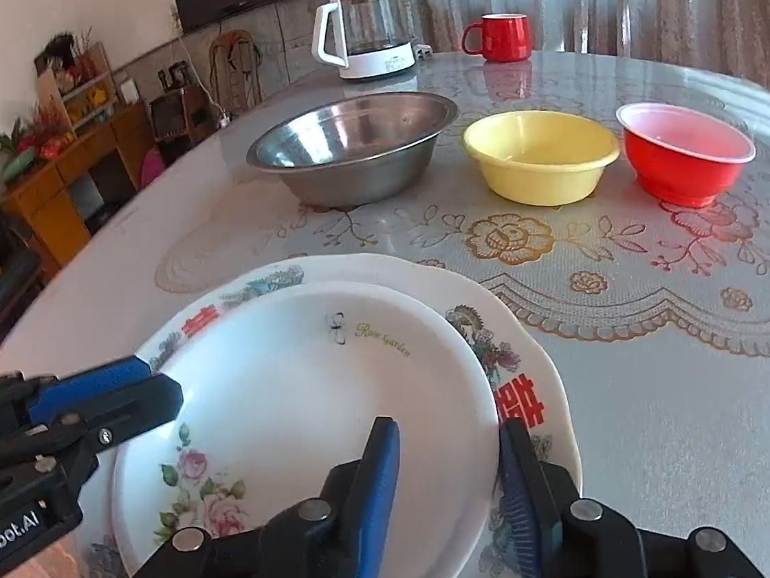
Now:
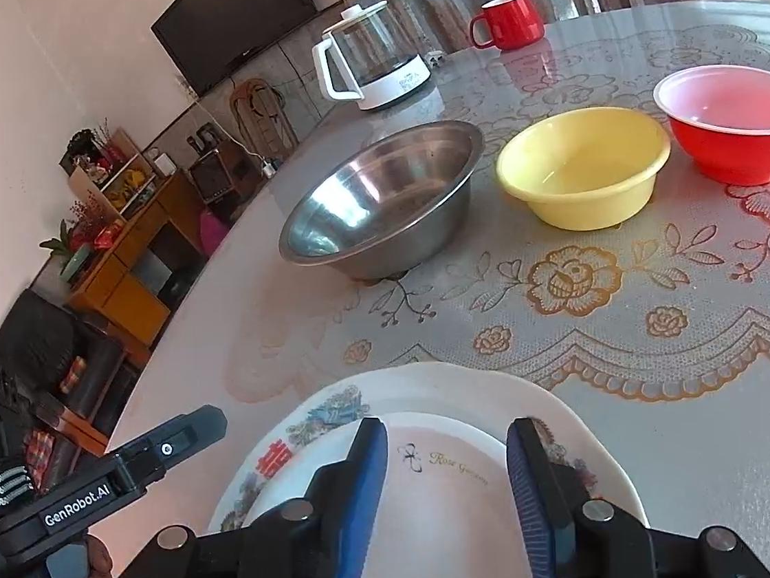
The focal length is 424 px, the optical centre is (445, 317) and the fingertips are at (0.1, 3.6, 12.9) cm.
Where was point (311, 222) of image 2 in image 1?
[281, 146]
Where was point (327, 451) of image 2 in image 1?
[259, 317]
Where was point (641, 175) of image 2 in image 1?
[591, 163]
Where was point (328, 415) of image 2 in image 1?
[268, 288]
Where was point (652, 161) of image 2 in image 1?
[602, 156]
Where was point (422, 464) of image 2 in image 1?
[346, 336]
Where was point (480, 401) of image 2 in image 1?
[417, 285]
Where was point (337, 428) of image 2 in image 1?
[274, 298]
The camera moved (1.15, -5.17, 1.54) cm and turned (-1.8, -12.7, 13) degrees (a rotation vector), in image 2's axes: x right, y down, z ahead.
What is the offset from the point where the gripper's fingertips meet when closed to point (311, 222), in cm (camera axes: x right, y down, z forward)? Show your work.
Same point in image 1: (281, 146)
Lens distortion: too large to triangulate
Depth ≈ 33.8 cm
Right of the camera ≈ -11.2 cm
Down from the camera ≈ -8.0 cm
From the fingertips = (right, down, depth) − fingertips = (-11.2, -8.0, 33.8) − (0.1, 3.6, 12.9) = (-11.3, -11.6, 20.9) cm
Between the fingers? no
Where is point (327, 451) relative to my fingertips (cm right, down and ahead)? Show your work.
Same point in image 1: (259, 317)
Lens distortion: small
Without the rotation = (259, 317) rotated by (1.8, 12.7, -13) degrees = (365, 333)
Shift in y = 333 − 451 = -118 px
Pixels from centre = 333 − 317 = 16 px
Depth = (focal length × move down − pixels from centre × move ahead) / shift = (424 × (-5.17) − 16 × 1.54) / (-118) = (-2192.08 − 24.64) / (-118) = -2216.72 / (-118) = 18.8 cm
Right of the camera ≈ -5.5 cm
Down from the camera ≈ 6.3 cm
From the fingertips = (right, down, depth) − fingertips = (-5.5, 6.3, 18.8) − (0.1, 3.6, 12.9) = (-5.6, 2.7, 5.9) cm
Between the fingers? no
